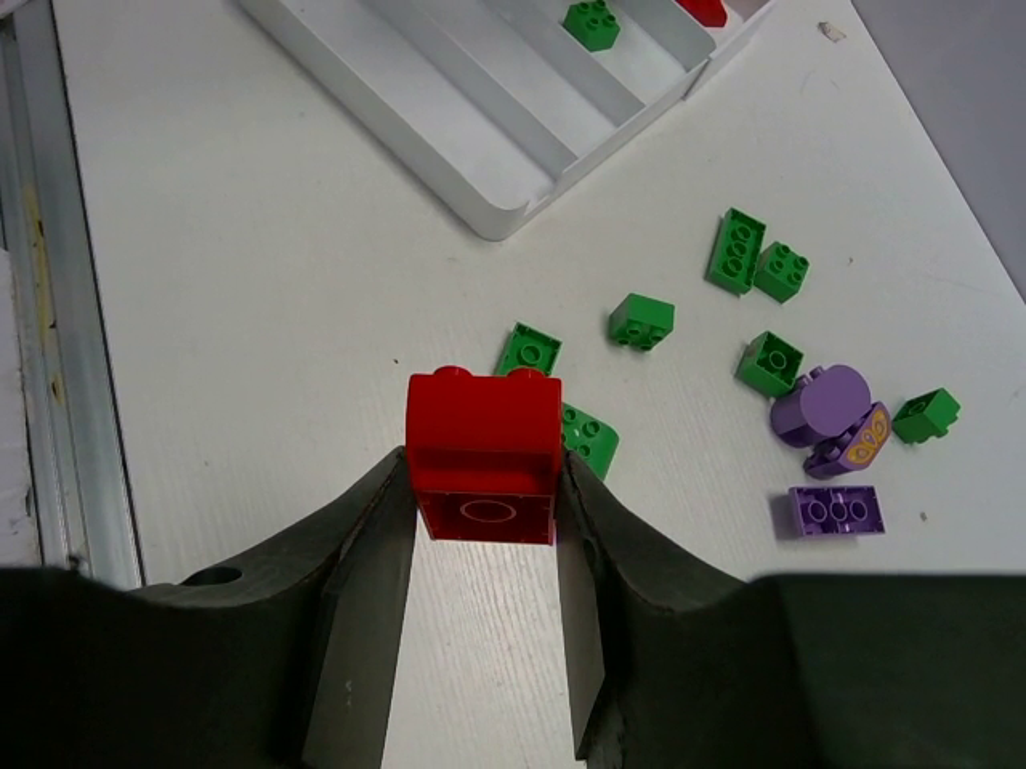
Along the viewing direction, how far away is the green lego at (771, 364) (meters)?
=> 0.426 meters
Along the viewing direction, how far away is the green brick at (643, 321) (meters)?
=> 0.398 meters
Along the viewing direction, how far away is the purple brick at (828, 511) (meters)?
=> 0.400 meters
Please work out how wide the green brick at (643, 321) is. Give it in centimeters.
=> 4.0 centimeters
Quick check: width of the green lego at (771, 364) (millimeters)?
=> 38 millimeters
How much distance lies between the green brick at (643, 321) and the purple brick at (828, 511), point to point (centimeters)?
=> 17.0 centimeters
